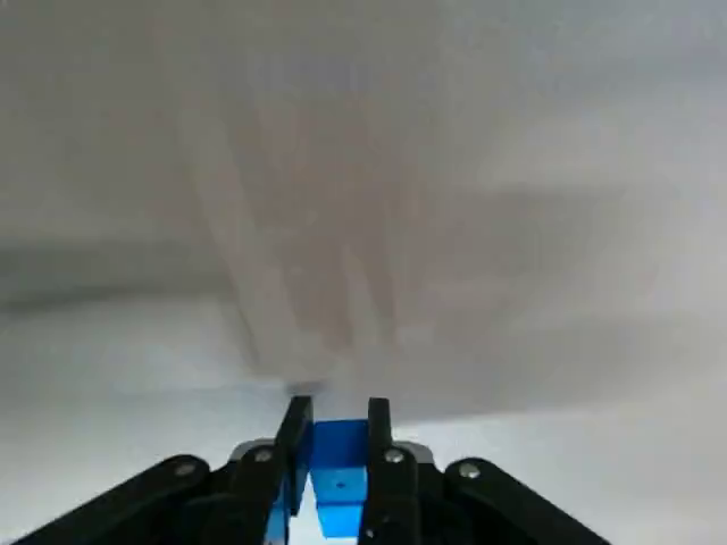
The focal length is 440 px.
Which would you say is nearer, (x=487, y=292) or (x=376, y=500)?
(x=376, y=500)

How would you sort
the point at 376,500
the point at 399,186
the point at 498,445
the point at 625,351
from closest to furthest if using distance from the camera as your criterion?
1. the point at 376,500
2. the point at 399,186
3. the point at 625,351
4. the point at 498,445

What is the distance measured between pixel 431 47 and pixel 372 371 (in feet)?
0.387

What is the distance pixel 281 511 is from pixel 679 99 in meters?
0.163

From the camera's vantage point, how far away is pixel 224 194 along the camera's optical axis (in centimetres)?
14.5

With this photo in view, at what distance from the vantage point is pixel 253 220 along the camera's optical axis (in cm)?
14.9

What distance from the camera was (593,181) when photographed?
0.144m

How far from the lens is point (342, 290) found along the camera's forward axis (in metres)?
0.162

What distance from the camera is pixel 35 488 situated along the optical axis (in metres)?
0.210

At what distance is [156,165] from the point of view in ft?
0.462

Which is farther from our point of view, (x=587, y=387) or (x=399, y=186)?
(x=587, y=387)

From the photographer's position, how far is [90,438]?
0.195m

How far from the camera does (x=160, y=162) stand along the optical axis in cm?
14.1

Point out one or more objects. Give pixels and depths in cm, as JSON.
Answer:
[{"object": "blue cube", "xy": [339, 459], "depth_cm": 13.7}]

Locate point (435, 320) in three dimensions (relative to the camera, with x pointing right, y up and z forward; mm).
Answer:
(27, -16, 168)

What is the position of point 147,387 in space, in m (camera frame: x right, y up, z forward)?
(-0.091, -0.045, 0.182)

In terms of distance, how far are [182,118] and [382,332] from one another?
0.329ft

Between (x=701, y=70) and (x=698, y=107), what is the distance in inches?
0.41
